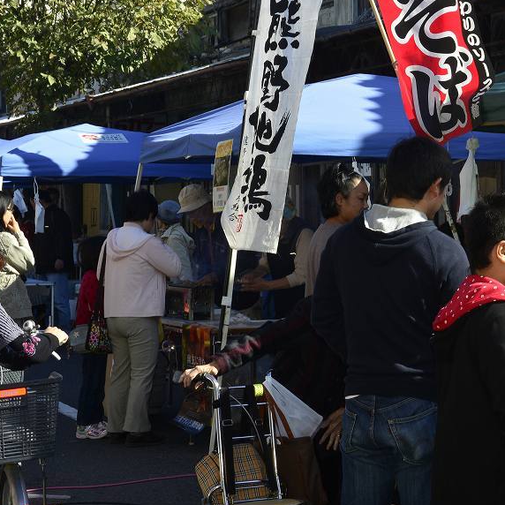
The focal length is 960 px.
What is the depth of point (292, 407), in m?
4.33
